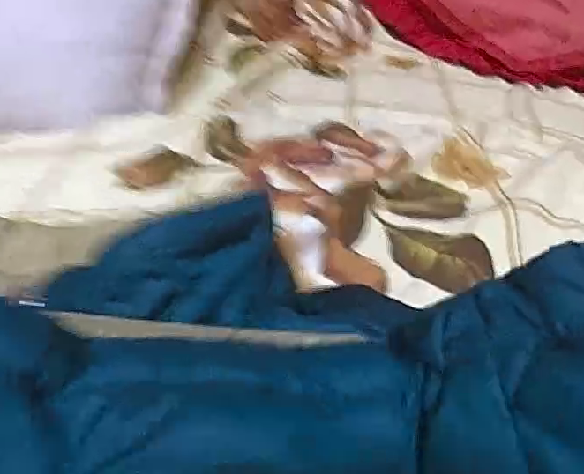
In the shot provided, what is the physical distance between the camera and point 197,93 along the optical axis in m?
0.546

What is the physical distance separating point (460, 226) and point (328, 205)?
0.080 metres

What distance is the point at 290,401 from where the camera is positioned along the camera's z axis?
0.131 m

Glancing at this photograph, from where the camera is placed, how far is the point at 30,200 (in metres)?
0.342

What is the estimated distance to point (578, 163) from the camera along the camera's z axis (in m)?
0.392

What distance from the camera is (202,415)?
12.3cm

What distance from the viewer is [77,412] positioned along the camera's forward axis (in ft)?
0.397

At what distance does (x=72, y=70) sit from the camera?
44.6 cm

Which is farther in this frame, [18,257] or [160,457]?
[18,257]

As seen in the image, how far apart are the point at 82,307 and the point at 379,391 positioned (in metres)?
0.110

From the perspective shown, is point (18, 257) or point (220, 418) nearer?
point (220, 418)

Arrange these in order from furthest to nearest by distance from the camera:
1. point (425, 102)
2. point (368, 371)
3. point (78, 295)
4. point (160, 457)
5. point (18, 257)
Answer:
point (425, 102) > point (18, 257) > point (78, 295) > point (368, 371) > point (160, 457)

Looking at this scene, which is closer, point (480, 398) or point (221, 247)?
point (480, 398)

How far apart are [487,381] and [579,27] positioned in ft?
2.276

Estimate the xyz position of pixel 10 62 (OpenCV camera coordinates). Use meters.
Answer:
(-0.248, -0.175, 0.436)

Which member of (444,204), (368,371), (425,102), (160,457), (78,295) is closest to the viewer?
(160,457)

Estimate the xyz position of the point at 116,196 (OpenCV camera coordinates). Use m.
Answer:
(-0.108, -0.028, 0.329)

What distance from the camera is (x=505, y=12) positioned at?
2.104 feet

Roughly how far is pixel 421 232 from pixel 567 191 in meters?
0.140

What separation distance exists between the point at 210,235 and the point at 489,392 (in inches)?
4.42

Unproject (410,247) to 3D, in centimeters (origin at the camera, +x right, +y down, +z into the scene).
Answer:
(6.5, 0.4, 29.5)

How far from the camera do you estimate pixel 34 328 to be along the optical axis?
0.133m

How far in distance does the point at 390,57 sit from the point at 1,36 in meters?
0.452
